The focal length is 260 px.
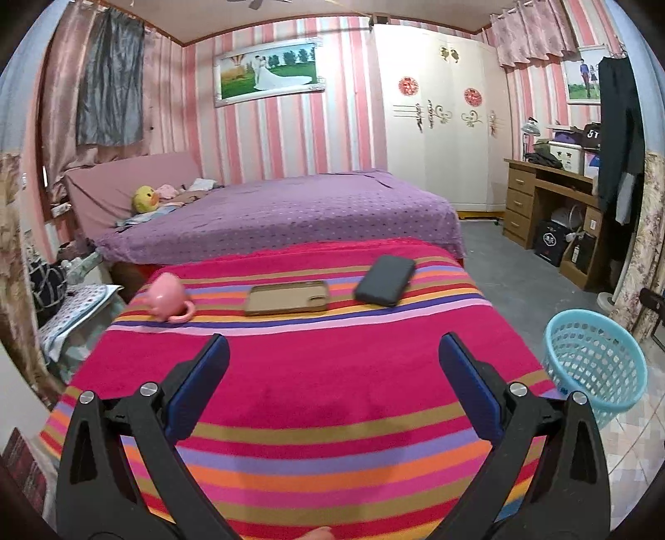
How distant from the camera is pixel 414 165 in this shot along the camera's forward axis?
91.01 inches

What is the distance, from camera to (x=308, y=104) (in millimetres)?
2549

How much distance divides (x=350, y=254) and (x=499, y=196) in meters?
2.742

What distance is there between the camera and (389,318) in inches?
14.84

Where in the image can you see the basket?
(594,366)

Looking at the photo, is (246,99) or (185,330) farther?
(246,99)

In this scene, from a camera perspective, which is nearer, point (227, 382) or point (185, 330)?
point (227, 382)

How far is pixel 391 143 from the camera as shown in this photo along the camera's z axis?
222.2 centimetres

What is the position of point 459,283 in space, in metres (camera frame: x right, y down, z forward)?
(0.239, 0.035, 0.445)

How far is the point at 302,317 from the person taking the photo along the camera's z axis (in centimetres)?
40.1

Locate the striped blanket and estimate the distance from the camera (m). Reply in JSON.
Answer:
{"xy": [299, 374], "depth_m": 0.291}

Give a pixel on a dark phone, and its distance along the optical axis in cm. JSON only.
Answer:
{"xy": [385, 281], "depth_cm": 44.9}

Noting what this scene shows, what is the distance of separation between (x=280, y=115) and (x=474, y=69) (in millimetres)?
2282

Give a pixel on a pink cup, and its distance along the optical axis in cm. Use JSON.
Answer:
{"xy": [168, 297], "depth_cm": 38.2}

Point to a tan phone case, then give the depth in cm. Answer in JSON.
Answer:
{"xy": [287, 297], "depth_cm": 45.2}

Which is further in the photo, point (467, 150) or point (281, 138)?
point (281, 138)

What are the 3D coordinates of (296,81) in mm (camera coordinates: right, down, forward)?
(-416, -2107, 2400)

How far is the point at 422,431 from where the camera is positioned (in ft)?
0.677

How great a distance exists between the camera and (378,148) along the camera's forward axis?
8.673 ft

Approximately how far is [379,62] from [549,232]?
2.158 meters

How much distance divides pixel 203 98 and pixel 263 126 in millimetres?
927

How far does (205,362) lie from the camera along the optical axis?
0.088 m
